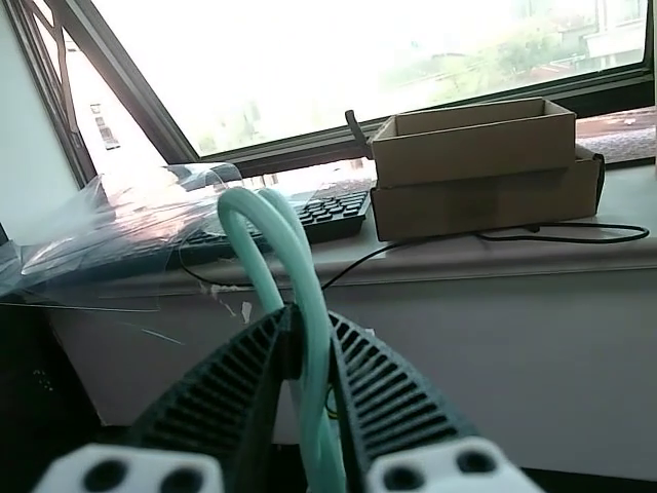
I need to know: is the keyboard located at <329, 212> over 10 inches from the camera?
Yes.

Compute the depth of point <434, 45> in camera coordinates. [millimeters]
676 millimeters.

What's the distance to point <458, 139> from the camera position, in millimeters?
356 millimeters.

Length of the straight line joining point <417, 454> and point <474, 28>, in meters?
0.689 meters.

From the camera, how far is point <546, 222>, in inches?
14.9 inches.

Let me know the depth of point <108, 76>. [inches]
28.1 inches.

